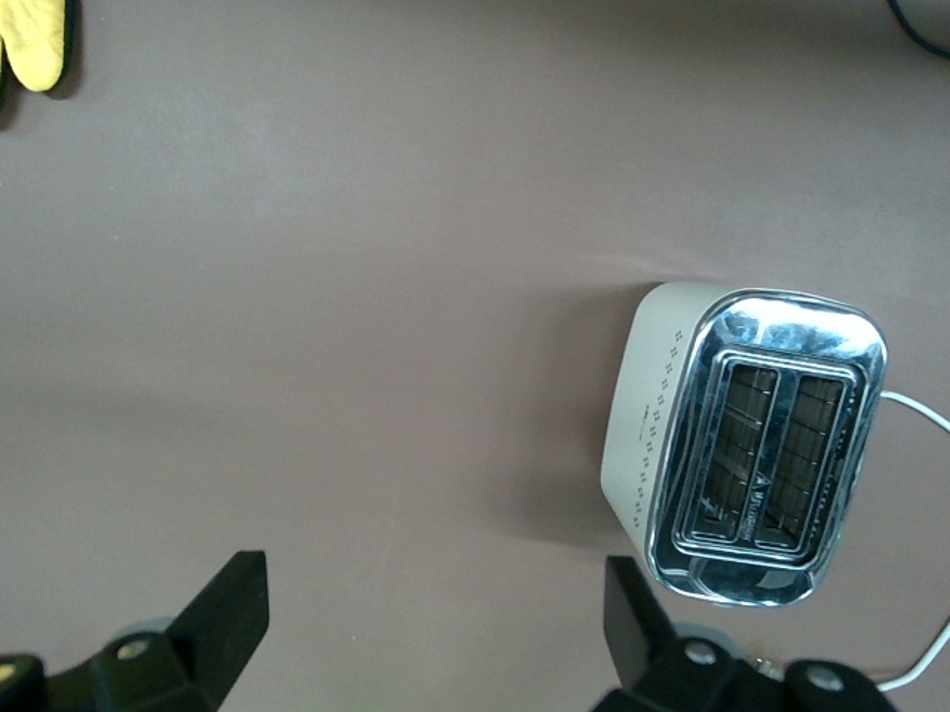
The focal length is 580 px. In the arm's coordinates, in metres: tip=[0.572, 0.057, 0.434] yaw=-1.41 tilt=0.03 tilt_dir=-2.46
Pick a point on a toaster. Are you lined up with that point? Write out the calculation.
Toaster: at (747, 396)
Where the gripper would land: (457, 355)
Error right in the image ≈ 0.227 m
Error up in the image ≈ -0.013 m
Image right, in the arm's axes = (cos(yaw), sin(yaw)) = (cos(-1.41), sin(-1.41)) = (0.160, -0.987)
Image up, in the arm's axes = (-sin(yaw), cos(yaw)) = (0.987, 0.160)
Move = error right * image right + error up * image up = 0.227 * (0.160, -0.987) + (-0.013) * (0.987, 0.160) = (0.023, -0.226) m
Target = tip + move = (0.572, 0.057) + (0.023, -0.226) = (0.595, -0.169) m
Distance to move = sqrt(0.023^2 + (-0.226)^2) = 0.227 m
Lined up (within 0.02 m)? 0.227 >= 0.02, so no
